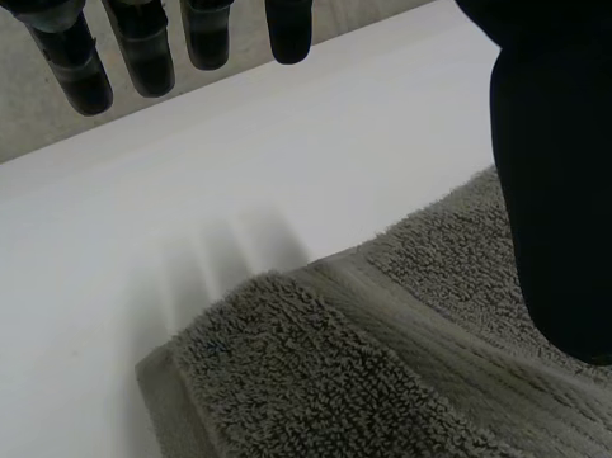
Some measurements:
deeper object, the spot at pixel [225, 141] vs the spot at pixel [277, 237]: spot at pixel [225, 141]
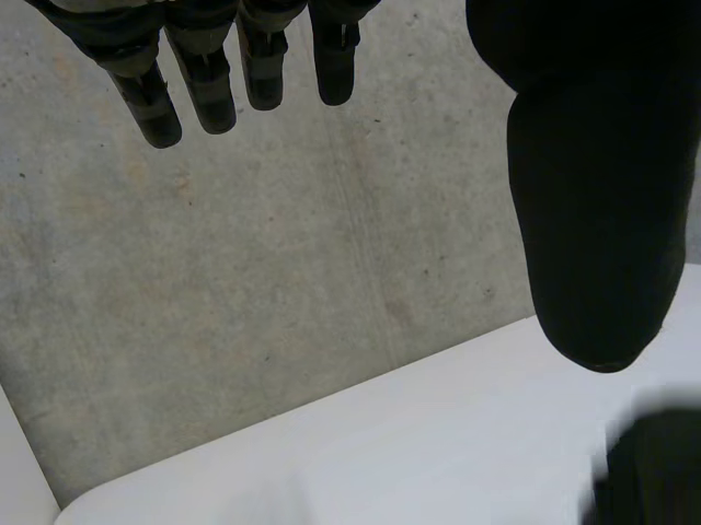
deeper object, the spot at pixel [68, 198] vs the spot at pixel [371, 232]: spot at pixel [371, 232]
